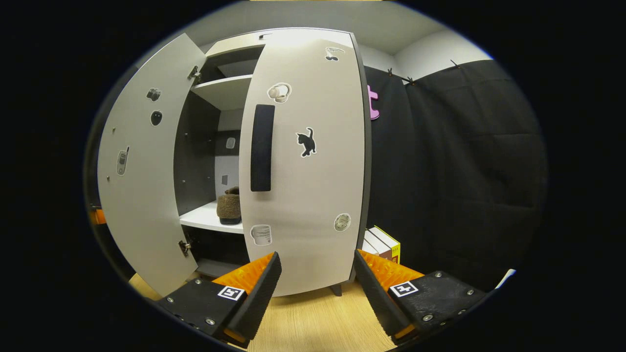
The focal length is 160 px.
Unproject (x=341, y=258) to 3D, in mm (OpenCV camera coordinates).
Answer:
(70, 226, 342)

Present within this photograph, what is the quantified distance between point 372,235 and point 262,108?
0.504 meters

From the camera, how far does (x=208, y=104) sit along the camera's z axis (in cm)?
43.9

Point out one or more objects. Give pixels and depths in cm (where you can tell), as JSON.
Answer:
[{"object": "white shelf", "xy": [203, 220], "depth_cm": 35.7}, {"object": "worktop", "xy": [313, 322]}, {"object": "shoe cabinet", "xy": [230, 93], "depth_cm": 40.4}]

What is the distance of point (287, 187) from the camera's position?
0.284m

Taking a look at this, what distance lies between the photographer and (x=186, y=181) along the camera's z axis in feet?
1.269

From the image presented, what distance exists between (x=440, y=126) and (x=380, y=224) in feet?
2.694

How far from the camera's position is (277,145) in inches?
10.68

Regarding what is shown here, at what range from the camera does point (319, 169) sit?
300 mm

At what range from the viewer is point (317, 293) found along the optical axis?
44.2cm

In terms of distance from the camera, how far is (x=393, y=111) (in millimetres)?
834

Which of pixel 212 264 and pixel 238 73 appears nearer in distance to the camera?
pixel 212 264

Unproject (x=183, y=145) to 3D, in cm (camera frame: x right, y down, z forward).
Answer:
(-41.3, -12.5, 35.3)

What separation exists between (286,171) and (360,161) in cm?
15.7

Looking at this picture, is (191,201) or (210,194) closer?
(191,201)

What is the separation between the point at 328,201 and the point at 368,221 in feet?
2.088

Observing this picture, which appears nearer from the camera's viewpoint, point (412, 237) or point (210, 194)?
point (210, 194)

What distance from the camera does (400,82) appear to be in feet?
2.764
